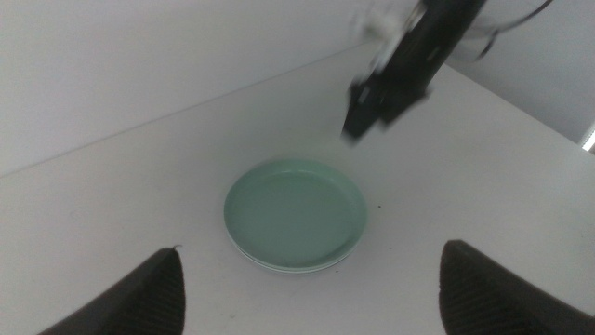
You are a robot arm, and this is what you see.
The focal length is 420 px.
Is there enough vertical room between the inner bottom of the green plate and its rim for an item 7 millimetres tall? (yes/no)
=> Yes
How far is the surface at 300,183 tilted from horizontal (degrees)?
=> 2 deg
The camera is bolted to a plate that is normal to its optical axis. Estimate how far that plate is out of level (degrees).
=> 44 deg
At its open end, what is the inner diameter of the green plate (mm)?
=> 174 millimetres
